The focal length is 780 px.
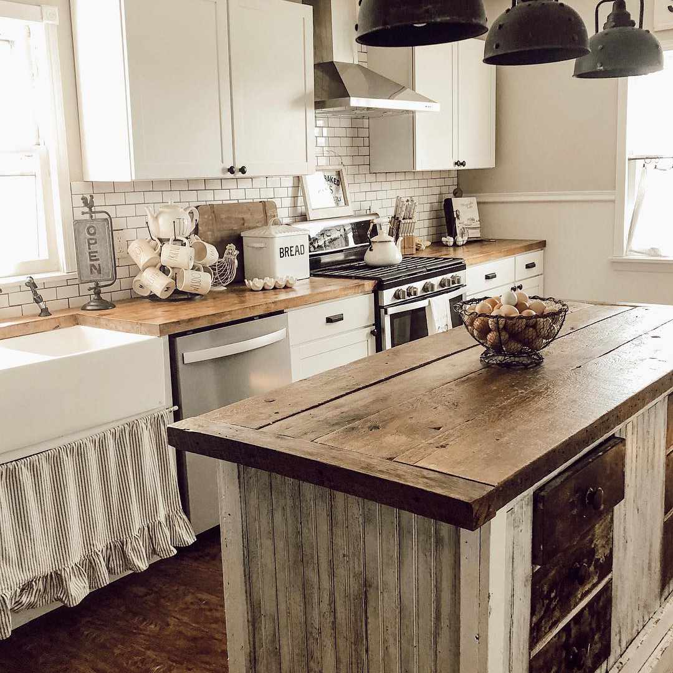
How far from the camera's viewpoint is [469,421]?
1.89 meters

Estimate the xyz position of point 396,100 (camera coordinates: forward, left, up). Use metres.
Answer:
(4.50, -0.35, 1.36)

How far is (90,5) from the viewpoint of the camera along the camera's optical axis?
11.1ft

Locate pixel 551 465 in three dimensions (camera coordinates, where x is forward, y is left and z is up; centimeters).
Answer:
(166, -46, -28)

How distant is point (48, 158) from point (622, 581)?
2.89 metres

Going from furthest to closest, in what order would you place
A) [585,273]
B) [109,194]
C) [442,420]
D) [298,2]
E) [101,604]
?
[585,273] → [298,2] → [109,194] → [101,604] → [442,420]

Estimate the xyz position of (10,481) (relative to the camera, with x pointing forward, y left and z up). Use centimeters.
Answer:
(261, 109, -48)

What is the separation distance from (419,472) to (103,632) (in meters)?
1.76

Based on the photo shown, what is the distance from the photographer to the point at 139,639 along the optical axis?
8.98 ft

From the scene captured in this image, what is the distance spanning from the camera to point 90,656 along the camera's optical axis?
2.64 metres

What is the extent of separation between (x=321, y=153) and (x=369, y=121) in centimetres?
58

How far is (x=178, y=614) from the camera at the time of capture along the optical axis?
9.45ft

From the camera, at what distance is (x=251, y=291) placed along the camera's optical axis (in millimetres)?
3881

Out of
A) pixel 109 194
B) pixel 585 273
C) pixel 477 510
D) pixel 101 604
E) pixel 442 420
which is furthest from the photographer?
pixel 585 273

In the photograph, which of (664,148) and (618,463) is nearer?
(618,463)

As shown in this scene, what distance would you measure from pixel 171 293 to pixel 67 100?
982mm

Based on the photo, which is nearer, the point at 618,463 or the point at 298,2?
the point at 618,463

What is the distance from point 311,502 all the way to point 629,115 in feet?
14.3

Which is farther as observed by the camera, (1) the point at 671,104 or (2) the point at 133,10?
(1) the point at 671,104

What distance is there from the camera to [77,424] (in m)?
2.79

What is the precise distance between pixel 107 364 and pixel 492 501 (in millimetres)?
1805

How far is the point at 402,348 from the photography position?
9.02 ft

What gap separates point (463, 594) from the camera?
161cm
